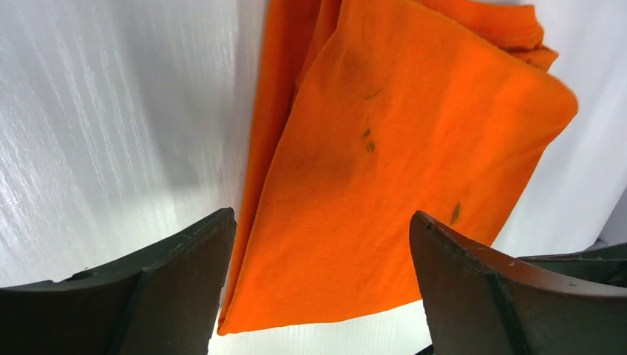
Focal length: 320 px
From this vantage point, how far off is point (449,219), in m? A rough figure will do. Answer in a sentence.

Relative to the camera, point (449,219) sits at a depth of 0.24 m.

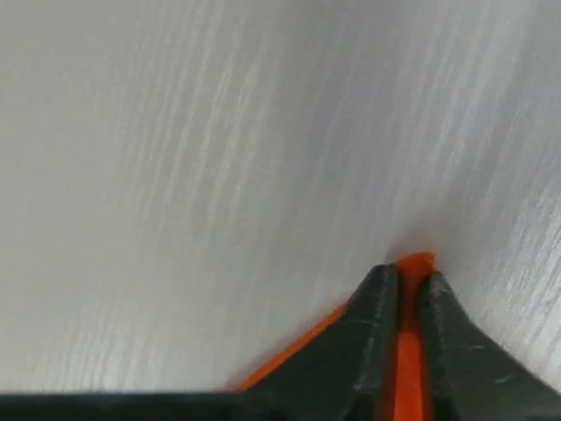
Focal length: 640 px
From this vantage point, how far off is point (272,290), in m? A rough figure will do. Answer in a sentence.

Relative to the camera, point (272,290) sits at a depth of 0.16 m.

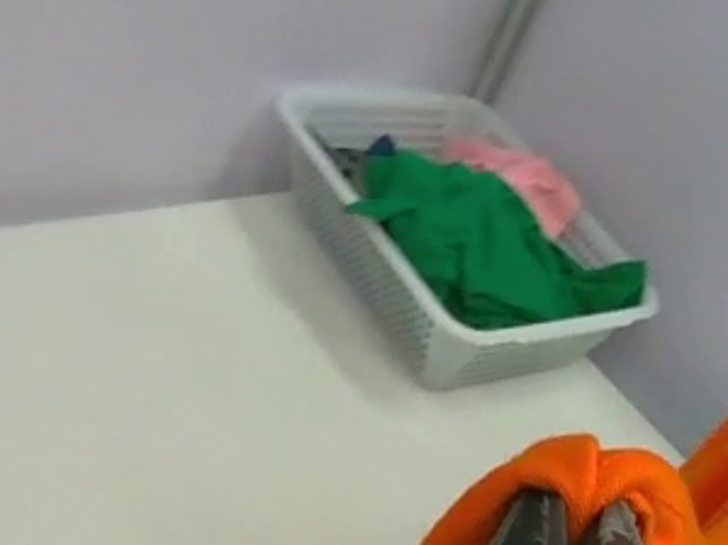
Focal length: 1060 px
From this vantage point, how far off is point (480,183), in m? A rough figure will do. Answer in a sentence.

Relative to the camera, point (480,183) sits at a depth of 0.99 m.

